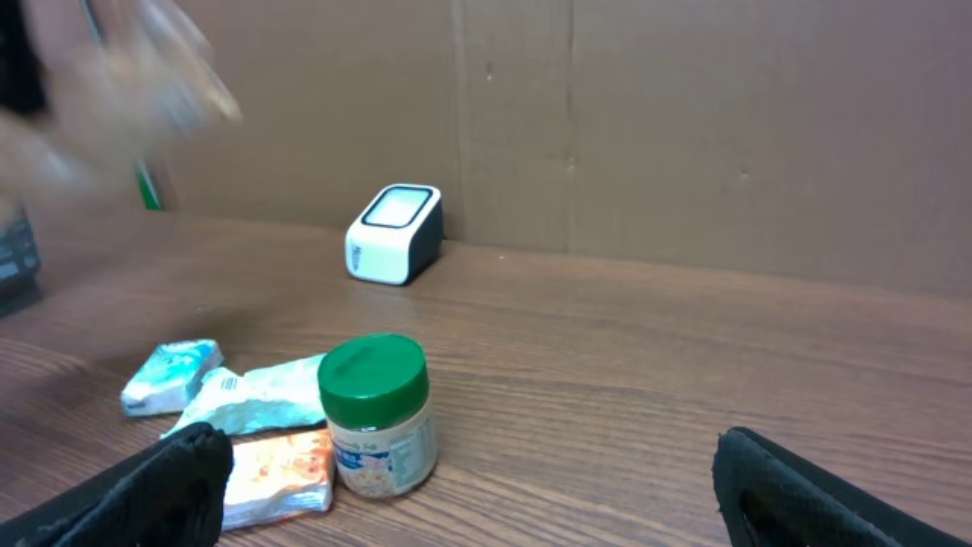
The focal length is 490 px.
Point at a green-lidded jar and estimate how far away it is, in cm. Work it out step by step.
Pixel: (372, 374)
Opposite edges: (366, 335), (392, 494)
Apparent span = sqrt((392 - 366)^2 + (494 - 335)^2) = 161 px
Actual span ≈ 10.0 cm
Depth = focal length * actual span / apparent span = 490 * 10.0 / 161 = 30.4 cm
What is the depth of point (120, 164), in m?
0.35
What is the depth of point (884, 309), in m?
0.48
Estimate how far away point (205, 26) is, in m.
0.76
